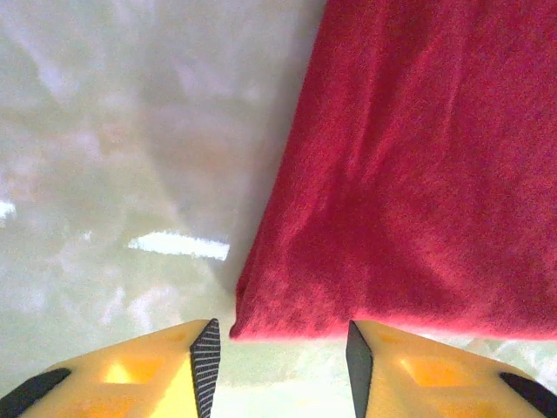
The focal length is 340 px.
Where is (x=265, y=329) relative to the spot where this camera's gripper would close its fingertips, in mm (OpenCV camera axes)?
(-7, 20, 45)

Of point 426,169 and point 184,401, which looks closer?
point 184,401

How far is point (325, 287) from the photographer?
0.143 meters

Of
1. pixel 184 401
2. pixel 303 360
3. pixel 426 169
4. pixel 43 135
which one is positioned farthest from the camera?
pixel 303 360

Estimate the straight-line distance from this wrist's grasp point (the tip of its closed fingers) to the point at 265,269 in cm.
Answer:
3.8

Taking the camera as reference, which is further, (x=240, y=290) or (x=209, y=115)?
(x=240, y=290)

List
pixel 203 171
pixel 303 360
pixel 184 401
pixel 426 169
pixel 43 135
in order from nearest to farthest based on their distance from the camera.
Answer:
pixel 184 401 < pixel 43 135 < pixel 203 171 < pixel 426 169 < pixel 303 360

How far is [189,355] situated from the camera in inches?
2.86

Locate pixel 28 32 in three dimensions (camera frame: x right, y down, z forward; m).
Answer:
(-0.068, -0.048, 0.093)

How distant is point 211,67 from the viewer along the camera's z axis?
0.113m

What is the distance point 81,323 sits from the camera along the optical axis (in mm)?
126

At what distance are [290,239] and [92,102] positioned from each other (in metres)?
0.082

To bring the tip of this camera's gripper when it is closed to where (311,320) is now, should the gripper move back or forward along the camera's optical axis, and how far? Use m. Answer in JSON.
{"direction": "forward", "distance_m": 0.051}

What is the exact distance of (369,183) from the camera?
146mm

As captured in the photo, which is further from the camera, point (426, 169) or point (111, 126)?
point (426, 169)

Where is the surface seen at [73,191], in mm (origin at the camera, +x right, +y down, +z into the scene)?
(-66, -6, 110)

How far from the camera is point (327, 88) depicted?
124 millimetres

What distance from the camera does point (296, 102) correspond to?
0.128m

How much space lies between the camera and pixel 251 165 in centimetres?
12.9

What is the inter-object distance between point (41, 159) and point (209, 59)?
0.200ft

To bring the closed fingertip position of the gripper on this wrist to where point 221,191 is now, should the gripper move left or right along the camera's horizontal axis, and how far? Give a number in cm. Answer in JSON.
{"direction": "left", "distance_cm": 2.3}

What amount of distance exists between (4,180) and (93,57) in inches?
1.81

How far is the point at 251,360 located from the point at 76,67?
139 mm

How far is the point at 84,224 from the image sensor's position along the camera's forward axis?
11.5cm

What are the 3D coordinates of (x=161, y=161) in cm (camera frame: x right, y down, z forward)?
(-4.0, -1.6, 11.7)

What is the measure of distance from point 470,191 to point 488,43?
0.216 ft

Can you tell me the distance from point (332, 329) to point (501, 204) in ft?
0.372
